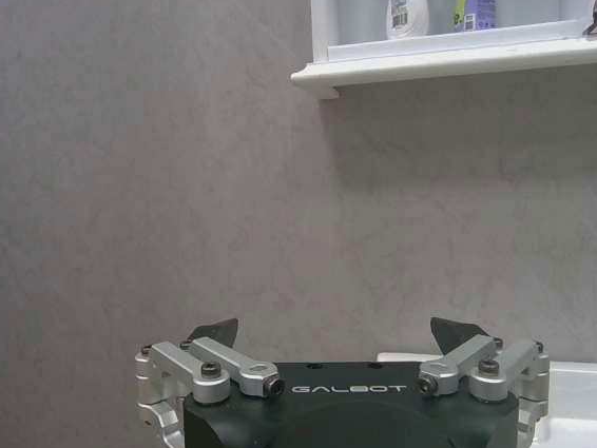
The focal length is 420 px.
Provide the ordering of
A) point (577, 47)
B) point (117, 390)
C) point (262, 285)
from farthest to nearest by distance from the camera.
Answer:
point (117, 390) > point (262, 285) > point (577, 47)

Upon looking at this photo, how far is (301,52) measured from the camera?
0.575 m

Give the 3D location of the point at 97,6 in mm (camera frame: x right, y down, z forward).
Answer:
(-307, -333, 645)

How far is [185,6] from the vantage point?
1.996 feet

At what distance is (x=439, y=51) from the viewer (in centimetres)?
42.8

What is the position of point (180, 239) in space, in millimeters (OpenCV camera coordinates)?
(-187, 25, 667)

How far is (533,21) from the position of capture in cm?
48.8

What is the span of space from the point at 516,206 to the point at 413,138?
0.523ft

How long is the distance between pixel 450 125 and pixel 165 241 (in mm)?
464

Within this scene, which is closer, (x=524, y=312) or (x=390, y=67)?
(x=390, y=67)

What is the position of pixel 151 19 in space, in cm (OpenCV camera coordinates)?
(-21.9, -30.5, 62.5)

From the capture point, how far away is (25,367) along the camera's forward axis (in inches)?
31.20

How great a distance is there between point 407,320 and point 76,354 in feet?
1.945

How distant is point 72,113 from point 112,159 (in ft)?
0.336

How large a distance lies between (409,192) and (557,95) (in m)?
0.213

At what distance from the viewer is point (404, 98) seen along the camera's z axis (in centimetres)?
54.5

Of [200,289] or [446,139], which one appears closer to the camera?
[446,139]

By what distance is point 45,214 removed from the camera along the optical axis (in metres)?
0.728

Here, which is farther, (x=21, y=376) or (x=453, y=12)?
(x=21, y=376)

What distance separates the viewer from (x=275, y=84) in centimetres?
59.0

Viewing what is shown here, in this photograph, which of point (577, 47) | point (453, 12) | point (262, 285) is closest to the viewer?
point (577, 47)

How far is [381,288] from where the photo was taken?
1.939ft

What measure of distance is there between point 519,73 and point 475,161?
4.67 inches
